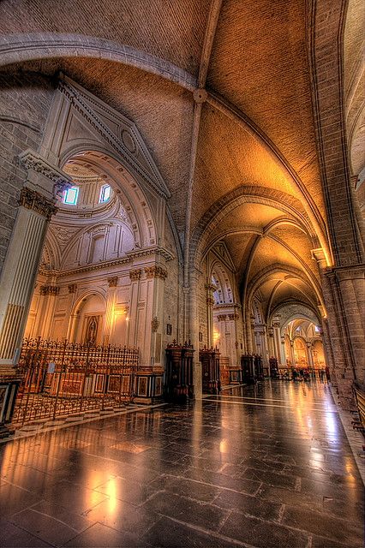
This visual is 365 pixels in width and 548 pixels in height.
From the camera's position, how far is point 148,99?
32.9 feet

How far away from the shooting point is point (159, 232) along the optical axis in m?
11.7

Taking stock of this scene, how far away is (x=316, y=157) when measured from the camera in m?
9.23

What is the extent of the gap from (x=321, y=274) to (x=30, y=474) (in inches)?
393

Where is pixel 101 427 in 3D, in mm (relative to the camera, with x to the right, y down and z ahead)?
(-1743, 3311, 5480)

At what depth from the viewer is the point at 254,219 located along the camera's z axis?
16.8 m

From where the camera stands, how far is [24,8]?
592 centimetres

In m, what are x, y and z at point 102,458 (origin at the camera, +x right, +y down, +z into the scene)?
(-1.13, 2.61, 3.60)

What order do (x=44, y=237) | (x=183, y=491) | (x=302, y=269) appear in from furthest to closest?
(x=302, y=269), (x=44, y=237), (x=183, y=491)

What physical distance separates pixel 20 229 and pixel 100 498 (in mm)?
5464

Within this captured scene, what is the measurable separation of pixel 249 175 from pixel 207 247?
4.42 metres

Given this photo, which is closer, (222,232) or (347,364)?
(347,364)

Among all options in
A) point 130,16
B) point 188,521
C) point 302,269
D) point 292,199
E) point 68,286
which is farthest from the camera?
point 302,269

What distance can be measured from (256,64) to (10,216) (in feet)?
29.5

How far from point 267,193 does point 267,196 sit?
172mm

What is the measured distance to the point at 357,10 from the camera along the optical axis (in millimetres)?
7039

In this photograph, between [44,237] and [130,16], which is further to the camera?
[130,16]

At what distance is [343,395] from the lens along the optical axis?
26.7 ft

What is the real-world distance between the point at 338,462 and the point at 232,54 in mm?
11256

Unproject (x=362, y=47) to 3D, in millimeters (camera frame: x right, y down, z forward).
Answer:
(5355, -6761, 7594)

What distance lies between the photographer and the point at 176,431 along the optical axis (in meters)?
5.23

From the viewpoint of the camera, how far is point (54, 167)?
260 inches

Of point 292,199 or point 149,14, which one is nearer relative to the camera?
point 149,14
